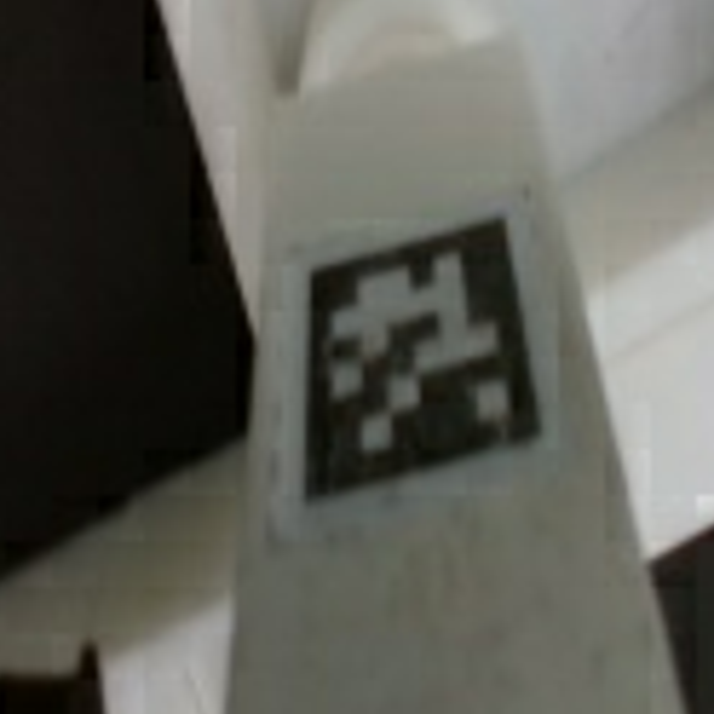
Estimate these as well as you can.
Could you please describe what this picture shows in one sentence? A blurry close-up shows a pale, greyish-white panel with a square black-and-white marker on it, with dark shapes and pale surfaces around it.
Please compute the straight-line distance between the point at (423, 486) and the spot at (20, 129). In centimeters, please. 10.3
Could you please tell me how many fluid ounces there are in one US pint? 16 US fluid ounces
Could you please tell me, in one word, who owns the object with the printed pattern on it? Unknown
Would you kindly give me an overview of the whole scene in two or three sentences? A long, pale piece bearing a blocky black-and-white tag runs through the middle of the view. A large dark shape fills much of the left side, and smaller dark areas appear near the lower corners. The rest of the background is whitish, and the image is quite blurry.
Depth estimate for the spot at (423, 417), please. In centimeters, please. 7.9
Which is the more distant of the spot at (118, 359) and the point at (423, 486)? spot at (118, 359)
